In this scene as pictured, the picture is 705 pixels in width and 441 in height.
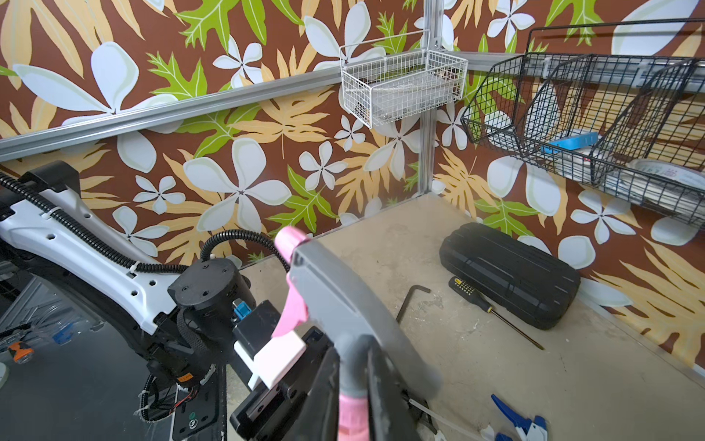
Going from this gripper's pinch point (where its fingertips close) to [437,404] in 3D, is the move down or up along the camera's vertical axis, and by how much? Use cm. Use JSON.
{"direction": "down", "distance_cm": 23.3}

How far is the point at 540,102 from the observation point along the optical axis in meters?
0.487

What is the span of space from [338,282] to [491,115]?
66.3 centimetres

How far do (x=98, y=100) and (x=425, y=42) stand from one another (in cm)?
74.5

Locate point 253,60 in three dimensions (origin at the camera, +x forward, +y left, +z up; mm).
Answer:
(535, 210, 323)

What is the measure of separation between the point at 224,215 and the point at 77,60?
373 mm

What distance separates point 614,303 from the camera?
49.0cm

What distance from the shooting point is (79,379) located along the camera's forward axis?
0.519 metres

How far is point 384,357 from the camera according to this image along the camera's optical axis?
0.298 ft

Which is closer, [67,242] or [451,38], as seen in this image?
[67,242]

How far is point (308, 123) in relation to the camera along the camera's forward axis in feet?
2.138

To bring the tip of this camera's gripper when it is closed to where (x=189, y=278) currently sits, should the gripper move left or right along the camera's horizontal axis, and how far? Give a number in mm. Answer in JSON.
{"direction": "left", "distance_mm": 162}

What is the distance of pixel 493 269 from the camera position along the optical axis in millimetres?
512

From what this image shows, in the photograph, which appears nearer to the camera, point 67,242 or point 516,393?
point 67,242

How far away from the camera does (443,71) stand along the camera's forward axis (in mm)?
637

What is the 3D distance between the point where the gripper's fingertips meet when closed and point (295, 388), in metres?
0.165

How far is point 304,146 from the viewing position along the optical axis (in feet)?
2.223

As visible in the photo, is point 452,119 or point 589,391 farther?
point 452,119

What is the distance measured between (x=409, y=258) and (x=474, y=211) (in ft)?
0.906

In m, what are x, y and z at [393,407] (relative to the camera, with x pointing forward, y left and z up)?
(0.066, -0.011, -0.046)

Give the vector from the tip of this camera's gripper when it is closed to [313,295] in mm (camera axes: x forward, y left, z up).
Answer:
(9, 17, 21)

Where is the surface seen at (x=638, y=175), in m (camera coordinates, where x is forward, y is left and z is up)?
(0.281, -0.329, 0.048)

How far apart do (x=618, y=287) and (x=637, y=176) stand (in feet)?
1.043

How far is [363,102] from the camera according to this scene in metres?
0.548

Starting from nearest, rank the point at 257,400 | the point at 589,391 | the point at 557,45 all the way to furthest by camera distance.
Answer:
the point at 257,400 < the point at 589,391 < the point at 557,45

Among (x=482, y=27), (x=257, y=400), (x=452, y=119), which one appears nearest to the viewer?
(x=257, y=400)

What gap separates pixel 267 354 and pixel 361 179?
26.69 inches
